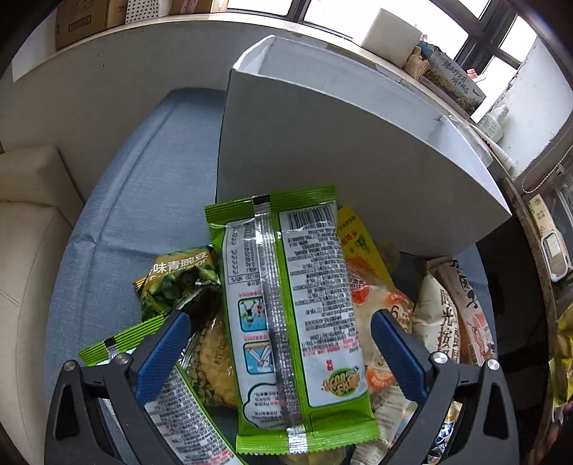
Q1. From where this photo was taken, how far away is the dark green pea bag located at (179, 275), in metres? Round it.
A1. 0.11

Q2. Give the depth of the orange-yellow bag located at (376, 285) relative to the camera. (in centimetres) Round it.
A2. 13

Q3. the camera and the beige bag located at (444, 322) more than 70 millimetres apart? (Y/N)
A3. Y

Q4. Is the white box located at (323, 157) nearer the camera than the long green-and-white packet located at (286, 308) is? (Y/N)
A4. N

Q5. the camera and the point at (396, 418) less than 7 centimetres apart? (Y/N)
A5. N

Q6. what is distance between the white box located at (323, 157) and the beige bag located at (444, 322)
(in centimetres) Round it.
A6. 14

